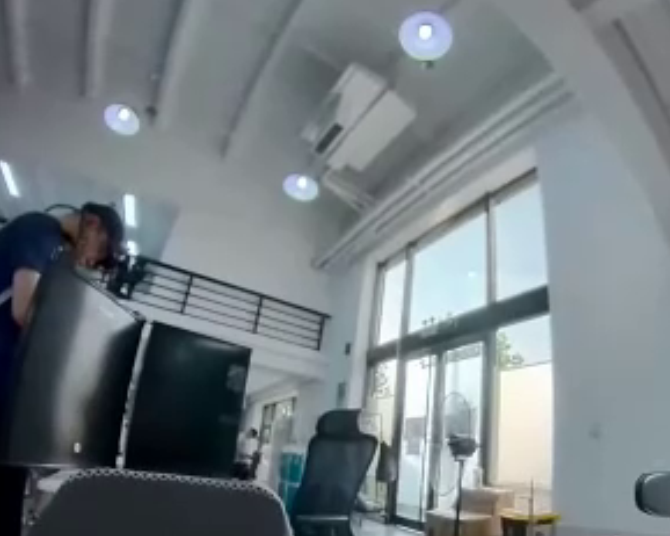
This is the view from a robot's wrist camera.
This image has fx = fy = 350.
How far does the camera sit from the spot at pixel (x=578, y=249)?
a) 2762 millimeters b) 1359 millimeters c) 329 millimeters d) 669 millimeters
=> a
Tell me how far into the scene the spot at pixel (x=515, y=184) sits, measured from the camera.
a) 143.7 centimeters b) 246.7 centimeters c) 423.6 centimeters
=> c
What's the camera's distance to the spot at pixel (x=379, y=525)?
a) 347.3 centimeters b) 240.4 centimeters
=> a
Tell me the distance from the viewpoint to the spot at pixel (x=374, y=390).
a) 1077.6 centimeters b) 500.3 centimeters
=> b
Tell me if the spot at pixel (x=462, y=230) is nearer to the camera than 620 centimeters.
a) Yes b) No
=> a
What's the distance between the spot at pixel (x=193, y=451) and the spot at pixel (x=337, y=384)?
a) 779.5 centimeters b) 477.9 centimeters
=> b
